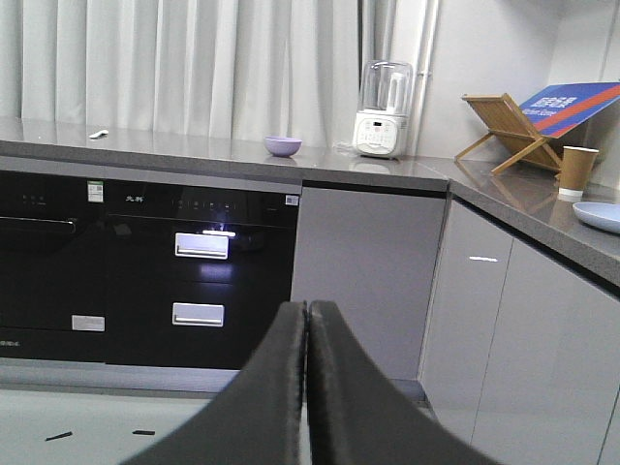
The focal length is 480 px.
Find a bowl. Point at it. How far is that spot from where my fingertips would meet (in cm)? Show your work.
Where the fingertips would meet: at (309, 336), depth ≈ 12.0 cm
Bowl: at (284, 145), depth ≈ 159.4 cm
Forward = object depth - fingertip depth = 159.4 - 12.0 = 147.4 cm
Right of the fingertips ≈ -8.3 cm
Down from the fingertips ≈ -26.8 cm
Distance = √(forward² + right² + down²) = √(147.4² + (-8.3)² + (-26.8)²) = 150.0 cm
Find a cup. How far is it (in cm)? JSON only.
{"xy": [576, 172], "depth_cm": 136.2}
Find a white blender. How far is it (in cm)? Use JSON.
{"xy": [380, 111], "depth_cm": 182.1}
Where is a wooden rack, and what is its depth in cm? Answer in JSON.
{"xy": [504, 130], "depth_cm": 186.6}
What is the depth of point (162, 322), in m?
1.590
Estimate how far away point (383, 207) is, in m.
1.526
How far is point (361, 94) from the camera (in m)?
2.003
